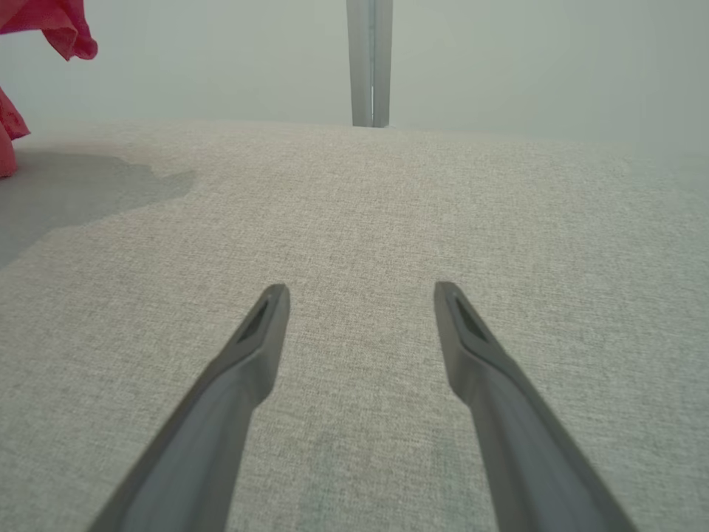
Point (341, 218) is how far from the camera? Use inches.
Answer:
I'd say 9.8 in.
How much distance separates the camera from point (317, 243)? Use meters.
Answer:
Somewhere near 0.230 m.
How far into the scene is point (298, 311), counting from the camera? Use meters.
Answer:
Close to 0.192 m.
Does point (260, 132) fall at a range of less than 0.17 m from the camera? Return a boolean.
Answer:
false
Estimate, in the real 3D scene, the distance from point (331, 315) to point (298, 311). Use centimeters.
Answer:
Close to 1.8 cm.
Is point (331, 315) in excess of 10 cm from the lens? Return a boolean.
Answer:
true
